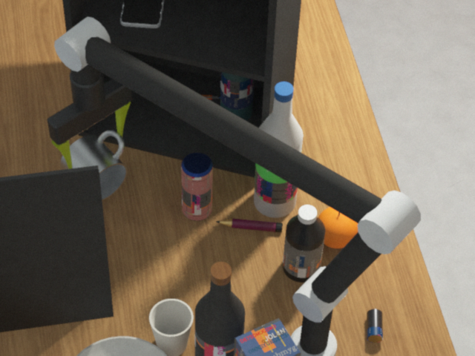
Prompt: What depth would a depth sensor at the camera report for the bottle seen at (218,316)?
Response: 1.85 meters.

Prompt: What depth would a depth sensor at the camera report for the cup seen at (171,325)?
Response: 2.07 meters.

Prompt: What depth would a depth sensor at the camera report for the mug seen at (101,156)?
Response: 2.14 meters.

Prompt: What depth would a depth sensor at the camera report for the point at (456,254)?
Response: 2.97 meters.

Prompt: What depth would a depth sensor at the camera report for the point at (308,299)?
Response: 1.89 meters.

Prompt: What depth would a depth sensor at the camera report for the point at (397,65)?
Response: 3.33 meters.

